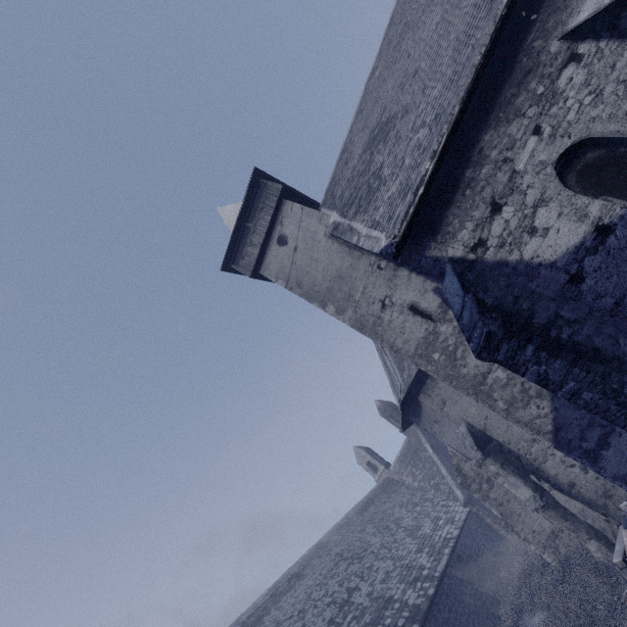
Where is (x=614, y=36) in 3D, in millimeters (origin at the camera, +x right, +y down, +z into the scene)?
(4467, -4104, 4648)

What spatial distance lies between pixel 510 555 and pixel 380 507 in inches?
338

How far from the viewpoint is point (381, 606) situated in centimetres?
1356

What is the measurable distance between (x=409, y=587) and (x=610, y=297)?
629 inches

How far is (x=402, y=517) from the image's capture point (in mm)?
21000

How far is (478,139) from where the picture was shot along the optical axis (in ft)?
18.8

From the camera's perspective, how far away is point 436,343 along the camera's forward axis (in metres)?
8.39

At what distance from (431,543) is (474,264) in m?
18.1

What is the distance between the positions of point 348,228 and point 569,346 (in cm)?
590

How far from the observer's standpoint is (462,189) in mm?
5871

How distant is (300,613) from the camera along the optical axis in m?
14.9

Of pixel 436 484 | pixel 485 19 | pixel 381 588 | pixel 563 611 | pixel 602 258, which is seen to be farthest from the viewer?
pixel 436 484

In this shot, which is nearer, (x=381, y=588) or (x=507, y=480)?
(x=507, y=480)

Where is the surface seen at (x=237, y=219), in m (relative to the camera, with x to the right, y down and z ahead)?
(-3.12, -3.84, 12.87)

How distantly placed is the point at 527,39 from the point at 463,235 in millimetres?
3357

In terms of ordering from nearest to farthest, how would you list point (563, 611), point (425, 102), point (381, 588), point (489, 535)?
point (425, 102) → point (563, 611) → point (381, 588) → point (489, 535)

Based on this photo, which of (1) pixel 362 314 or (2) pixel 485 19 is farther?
(1) pixel 362 314

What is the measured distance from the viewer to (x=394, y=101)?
882cm

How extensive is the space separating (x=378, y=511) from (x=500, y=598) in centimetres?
927

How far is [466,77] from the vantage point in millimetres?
5281

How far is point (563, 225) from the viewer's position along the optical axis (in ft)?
16.3

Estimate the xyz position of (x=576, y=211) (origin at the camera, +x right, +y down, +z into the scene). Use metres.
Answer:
(4.09, -1.59, 4.88)

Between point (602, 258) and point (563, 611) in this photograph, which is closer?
point (602, 258)
